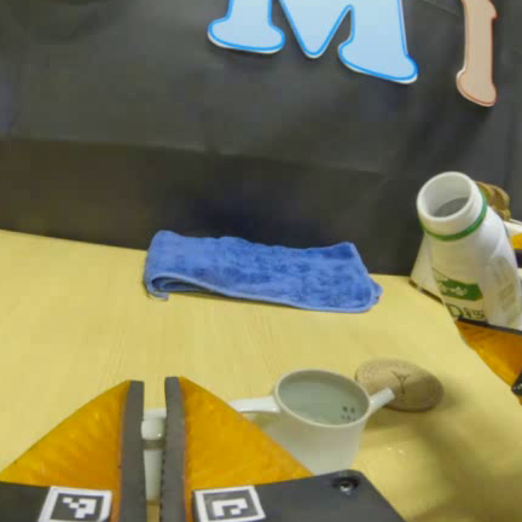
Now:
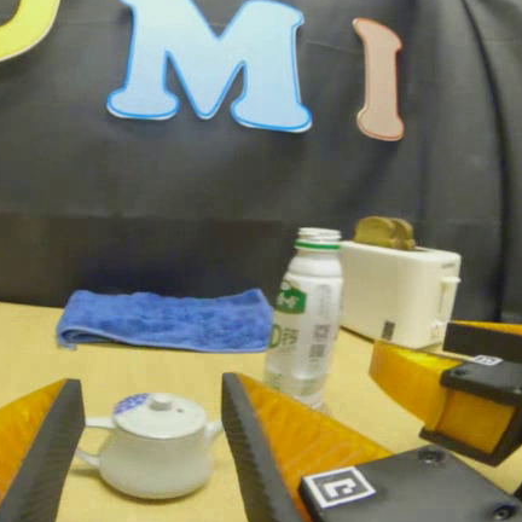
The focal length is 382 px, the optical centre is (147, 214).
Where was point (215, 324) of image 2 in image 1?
[313, 278]
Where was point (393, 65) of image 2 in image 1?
[489, 32]
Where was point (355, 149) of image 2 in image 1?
[453, 110]
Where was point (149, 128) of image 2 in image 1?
[251, 62]
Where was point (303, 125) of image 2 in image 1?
[410, 76]
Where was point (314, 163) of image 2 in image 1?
[416, 119]
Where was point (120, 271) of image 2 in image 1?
[210, 214]
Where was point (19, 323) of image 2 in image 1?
[100, 266]
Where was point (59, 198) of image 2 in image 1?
[151, 131]
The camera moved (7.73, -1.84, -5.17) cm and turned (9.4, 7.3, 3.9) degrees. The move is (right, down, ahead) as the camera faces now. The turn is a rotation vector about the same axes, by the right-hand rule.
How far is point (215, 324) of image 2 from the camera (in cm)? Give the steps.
Match in image 1: (313, 278)
Lens distortion: too large to triangulate
Depth ≈ 57.1 cm
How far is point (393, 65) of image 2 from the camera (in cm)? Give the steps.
Match in image 1: (489, 32)
Lens distortion: too large to triangulate
Depth ≈ 71.2 cm
